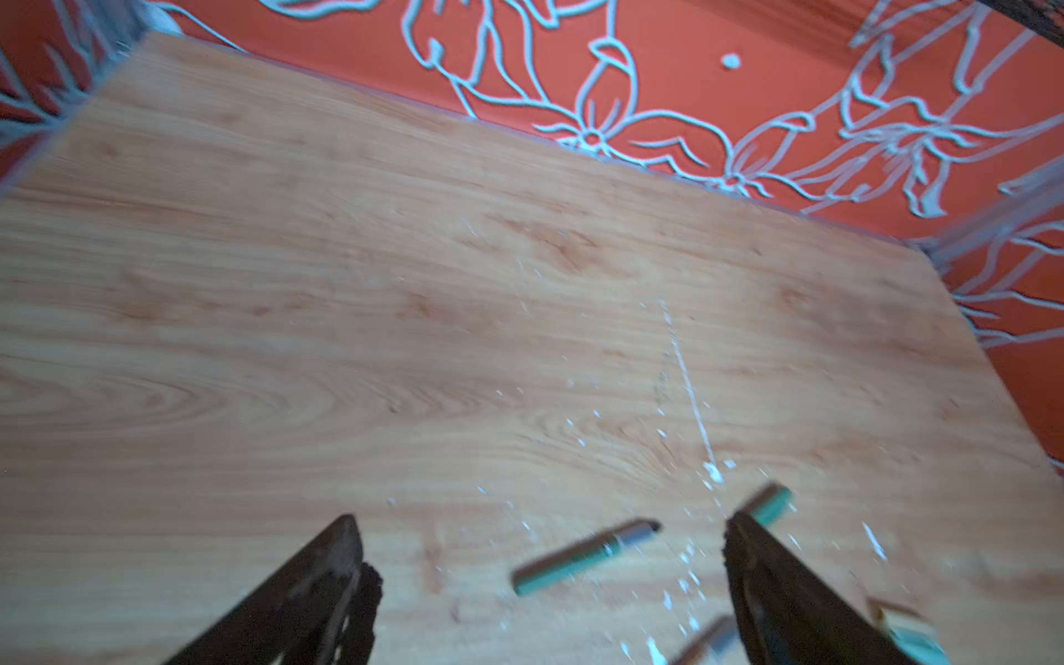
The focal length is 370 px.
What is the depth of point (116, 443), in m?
0.23
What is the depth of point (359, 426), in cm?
26.8
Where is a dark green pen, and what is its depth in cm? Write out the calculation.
Pixel: (580, 558)
Edge pixels: (513, 585), (658, 522)
Size in pixels = sqrt((658 - 513)**2 + (585 - 522)**2) = 158 px
Physical size ~ 12.3 cm
Distance from the camera = focal length * physical size / size in pixels = 370 * 12.3 / 158 = 28.8 cm
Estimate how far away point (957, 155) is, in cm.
54.0
